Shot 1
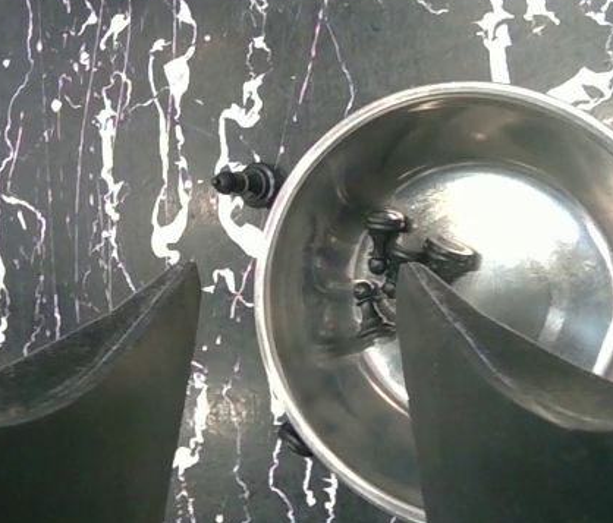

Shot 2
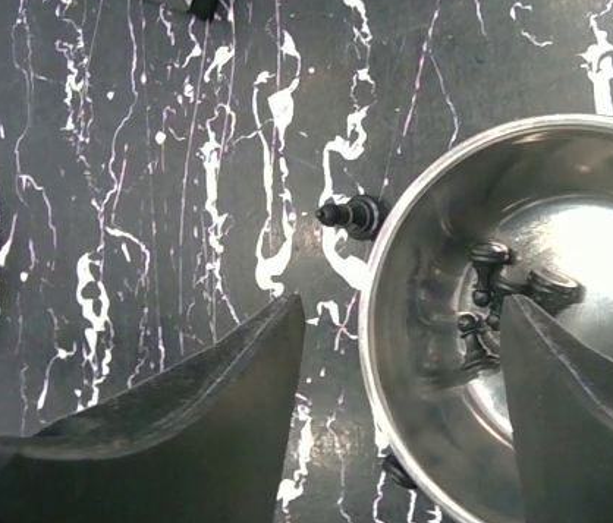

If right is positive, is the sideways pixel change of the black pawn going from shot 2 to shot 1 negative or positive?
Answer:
Negative.
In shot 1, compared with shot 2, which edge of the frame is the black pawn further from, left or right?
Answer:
Right.
